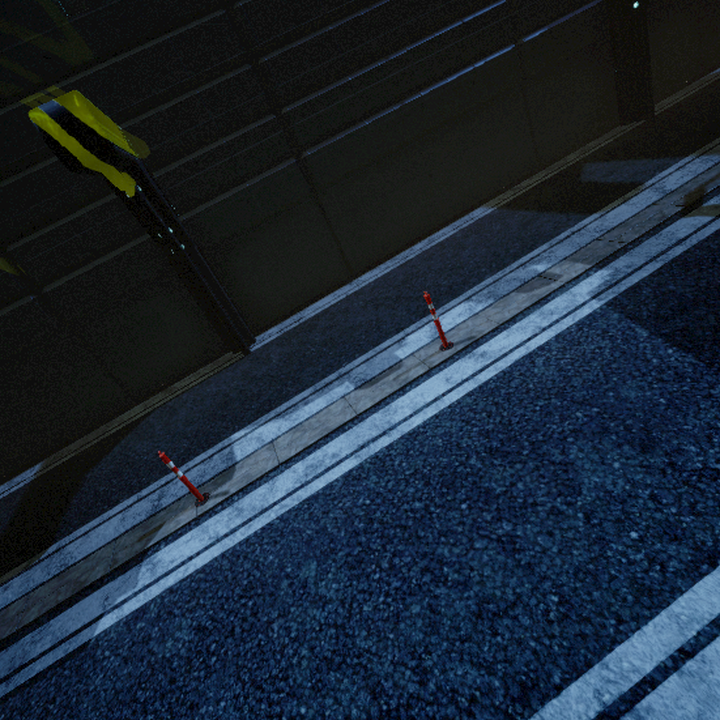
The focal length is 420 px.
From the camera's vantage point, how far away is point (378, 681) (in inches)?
128

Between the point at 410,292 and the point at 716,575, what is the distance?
635 cm

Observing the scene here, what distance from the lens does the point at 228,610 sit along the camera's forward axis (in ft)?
14.0

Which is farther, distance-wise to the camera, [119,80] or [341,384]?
[119,80]

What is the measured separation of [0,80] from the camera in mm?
6859

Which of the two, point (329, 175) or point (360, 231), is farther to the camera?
point (360, 231)

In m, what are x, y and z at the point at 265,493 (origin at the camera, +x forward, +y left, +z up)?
(5.41, 1.21, -1.69)

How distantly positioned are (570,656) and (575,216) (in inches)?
300

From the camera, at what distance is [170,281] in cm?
902

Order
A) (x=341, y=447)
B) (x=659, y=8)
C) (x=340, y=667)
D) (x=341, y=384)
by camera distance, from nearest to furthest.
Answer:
(x=340, y=667) < (x=341, y=447) < (x=341, y=384) < (x=659, y=8)

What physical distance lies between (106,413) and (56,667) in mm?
6002

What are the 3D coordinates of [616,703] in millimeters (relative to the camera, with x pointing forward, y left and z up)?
(2646, -1532, -2053)

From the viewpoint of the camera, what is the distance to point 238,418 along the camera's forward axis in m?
7.21

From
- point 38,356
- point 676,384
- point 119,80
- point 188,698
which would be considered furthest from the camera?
point 38,356

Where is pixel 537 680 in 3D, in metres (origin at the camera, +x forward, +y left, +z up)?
(2.88, -1.16, -2.09)

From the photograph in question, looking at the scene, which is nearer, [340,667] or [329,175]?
[340,667]

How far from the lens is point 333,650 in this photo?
11.6 feet

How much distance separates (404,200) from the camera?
10267 millimetres

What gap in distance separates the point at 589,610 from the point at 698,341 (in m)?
3.15

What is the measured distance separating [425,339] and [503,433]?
2539 millimetres

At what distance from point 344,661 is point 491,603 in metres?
1.26

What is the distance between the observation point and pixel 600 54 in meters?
10.7

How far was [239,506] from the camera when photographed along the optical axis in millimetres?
5437
